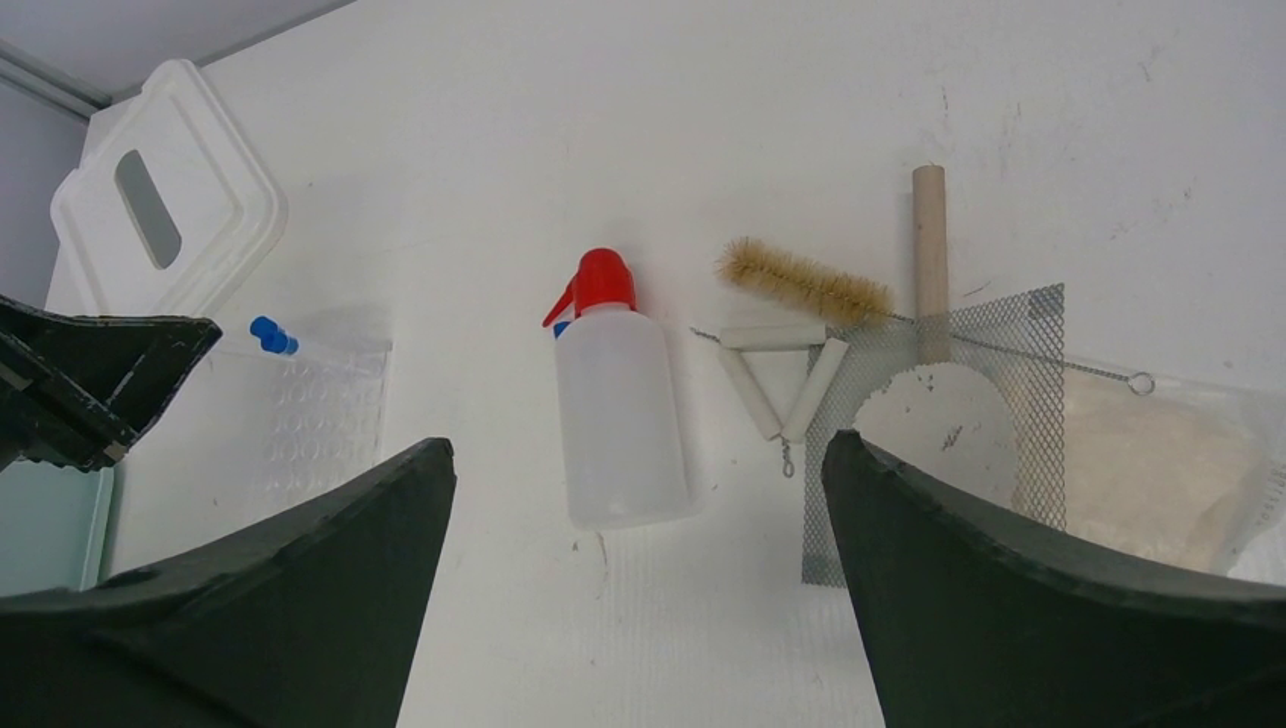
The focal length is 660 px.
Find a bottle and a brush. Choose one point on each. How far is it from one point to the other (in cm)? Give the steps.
Bottle: at (622, 454), depth ≈ 31.3 cm
Brush: at (762, 269), depth ≈ 34.4 cm
Offset across the image ≈ 11.8 cm
Depth offset = 34.4 - 31.3 = 3.1 cm
Straight-line distance = sqrt(offset across the image^2 + depth offset^2) = sqrt(11.8^2 + 3.1^2) = 12.2 cm
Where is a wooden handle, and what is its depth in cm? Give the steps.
Pixel: (930, 175)
Opposite edges: (928, 165), (934, 361)
Size in the image = sqrt((934 - 928)^2 + (361 - 165)^2) = 196 px
Actual size ≈ 9.3 cm
Depth = focal length * actual size / size in the image = 660 * 9.3 / 196 = 31.3 cm
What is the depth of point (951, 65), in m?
0.347
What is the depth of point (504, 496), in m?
0.388
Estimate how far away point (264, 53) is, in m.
0.605
